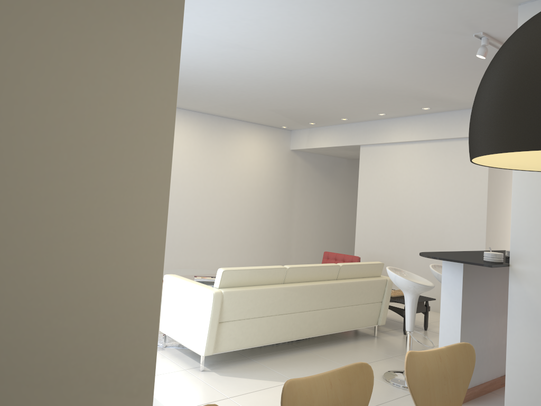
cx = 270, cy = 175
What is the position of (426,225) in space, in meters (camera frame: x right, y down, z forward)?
(2.56, 0.83, 7.69)

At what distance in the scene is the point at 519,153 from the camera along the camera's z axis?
1.54 metres

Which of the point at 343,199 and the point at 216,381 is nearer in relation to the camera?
the point at 216,381

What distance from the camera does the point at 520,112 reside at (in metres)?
1.12

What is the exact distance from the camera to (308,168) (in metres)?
10.7

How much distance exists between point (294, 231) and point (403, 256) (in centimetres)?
302

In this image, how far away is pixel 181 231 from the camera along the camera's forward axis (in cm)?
869

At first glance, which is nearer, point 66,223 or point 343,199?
point 66,223

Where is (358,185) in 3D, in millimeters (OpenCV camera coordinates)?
(1680, 188, 8879)

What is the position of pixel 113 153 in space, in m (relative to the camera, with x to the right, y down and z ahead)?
(-0.67, -0.10, 2.01)

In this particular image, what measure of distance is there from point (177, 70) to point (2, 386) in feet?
4.82

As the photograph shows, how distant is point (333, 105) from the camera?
759 cm

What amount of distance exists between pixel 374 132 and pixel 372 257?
7.46 ft

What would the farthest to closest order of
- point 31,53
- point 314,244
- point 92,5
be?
point 314,244, point 92,5, point 31,53

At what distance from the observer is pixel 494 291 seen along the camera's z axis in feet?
13.9

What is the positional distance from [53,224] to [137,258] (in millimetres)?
386

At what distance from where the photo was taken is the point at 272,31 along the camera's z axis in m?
4.52

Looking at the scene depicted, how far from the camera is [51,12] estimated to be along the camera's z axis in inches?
72.9

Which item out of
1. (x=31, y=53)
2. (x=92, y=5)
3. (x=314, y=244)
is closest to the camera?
(x=31, y=53)

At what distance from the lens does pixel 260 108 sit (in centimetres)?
819

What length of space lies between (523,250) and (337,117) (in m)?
5.45

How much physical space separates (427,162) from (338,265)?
342 cm

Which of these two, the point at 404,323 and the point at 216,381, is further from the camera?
the point at 404,323
